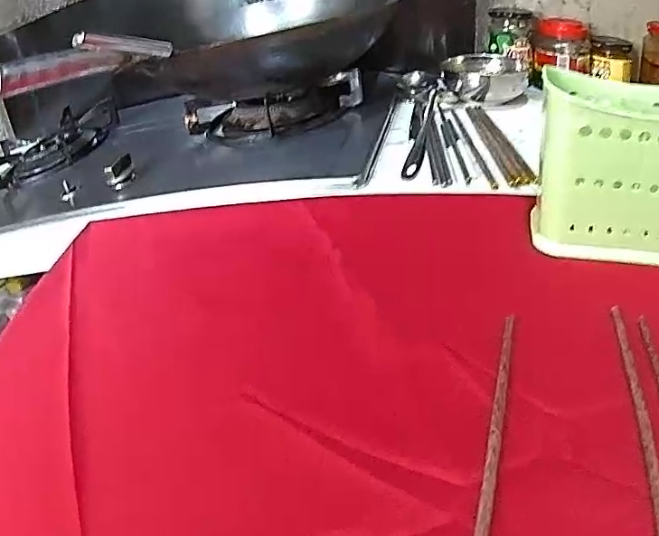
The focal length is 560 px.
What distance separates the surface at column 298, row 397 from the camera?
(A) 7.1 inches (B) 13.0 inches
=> (B) 13.0 inches
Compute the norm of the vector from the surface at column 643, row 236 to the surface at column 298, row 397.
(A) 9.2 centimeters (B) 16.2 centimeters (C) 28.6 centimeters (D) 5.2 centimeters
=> (C) 28.6 centimeters
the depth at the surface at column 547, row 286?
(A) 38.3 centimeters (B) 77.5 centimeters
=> (A) 38.3 centimeters
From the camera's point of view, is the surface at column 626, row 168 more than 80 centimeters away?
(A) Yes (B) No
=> (B) No
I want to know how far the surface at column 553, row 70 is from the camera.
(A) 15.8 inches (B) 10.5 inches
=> (A) 15.8 inches
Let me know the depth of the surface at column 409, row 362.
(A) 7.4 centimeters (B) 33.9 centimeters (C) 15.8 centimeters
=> (B) 33.9 centimeters
